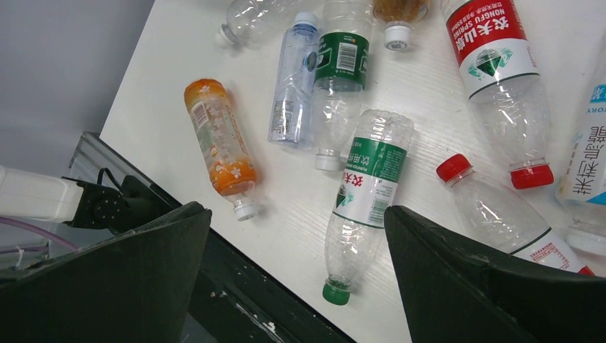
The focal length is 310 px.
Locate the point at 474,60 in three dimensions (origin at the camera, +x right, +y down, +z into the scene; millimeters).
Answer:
(173, -109, 303)

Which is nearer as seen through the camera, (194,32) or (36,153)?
(194,32)

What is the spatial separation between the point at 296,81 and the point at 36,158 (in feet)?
1.959

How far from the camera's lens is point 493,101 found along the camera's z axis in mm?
297

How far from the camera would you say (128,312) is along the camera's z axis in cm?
8.1

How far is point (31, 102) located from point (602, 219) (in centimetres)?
84.5

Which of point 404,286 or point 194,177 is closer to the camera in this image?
point 404,286

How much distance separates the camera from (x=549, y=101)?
31.8cm

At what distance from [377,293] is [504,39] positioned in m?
0.303

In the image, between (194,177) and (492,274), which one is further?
(194,177)

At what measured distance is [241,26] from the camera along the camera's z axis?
1.561 ft

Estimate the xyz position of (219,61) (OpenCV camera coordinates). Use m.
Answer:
(-0.138, -0.185, 0.526)

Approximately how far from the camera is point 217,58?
529mm

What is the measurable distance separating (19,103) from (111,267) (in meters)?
0.697

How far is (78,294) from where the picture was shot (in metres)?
0.062

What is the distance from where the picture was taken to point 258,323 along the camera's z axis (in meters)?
0.442

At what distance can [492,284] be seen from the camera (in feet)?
0.217

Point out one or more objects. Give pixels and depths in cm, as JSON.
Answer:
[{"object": "green-capped bottle", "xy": [367, 189], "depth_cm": 33.1}]
